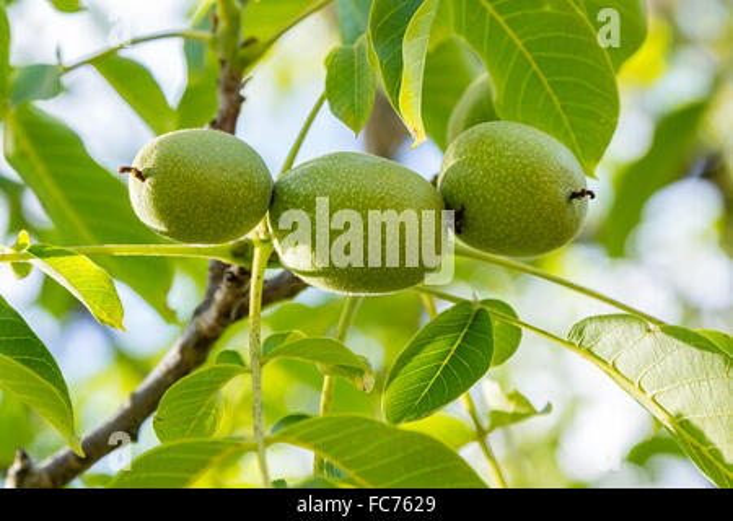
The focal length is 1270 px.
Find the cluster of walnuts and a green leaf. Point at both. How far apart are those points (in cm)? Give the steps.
Cluster of walnuts: pixel (471, 184), depth ≈ 37.6 cm
Green leaf: pixel (381, 453), depth ≈ 30.9 cm
Gap across the image ≈ 7.5 cm
Depth gap = 37.6 - 30.9 = 6.7 cm
Distance = sqrt(gap across the image^2 + depth gap^2) = sqrt(7.5^2 + 6.7^2) = 10.1 cm
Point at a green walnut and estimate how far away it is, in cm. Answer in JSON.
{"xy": [357, 223], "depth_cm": 35.7}
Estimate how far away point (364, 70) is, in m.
0.40
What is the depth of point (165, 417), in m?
0.36
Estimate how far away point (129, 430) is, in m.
0.44
